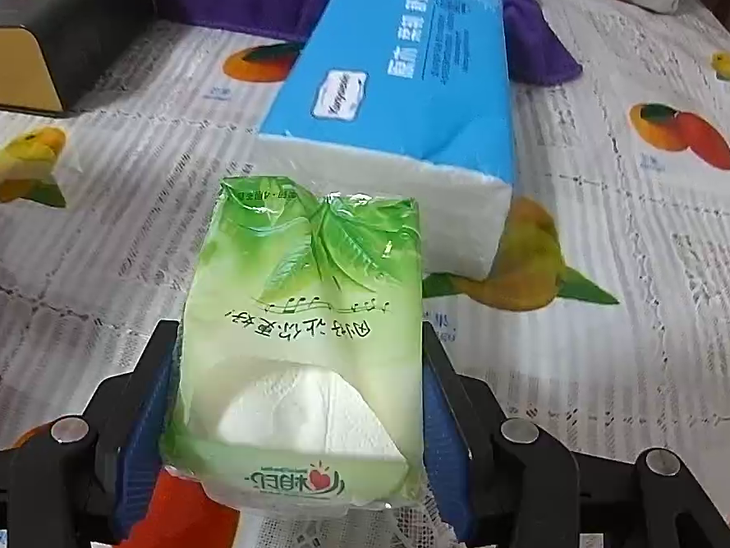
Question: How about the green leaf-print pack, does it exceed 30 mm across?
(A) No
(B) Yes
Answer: (B) Yes

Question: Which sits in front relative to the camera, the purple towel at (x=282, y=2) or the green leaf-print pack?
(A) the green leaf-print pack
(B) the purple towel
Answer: (A) the green leaf-print pack

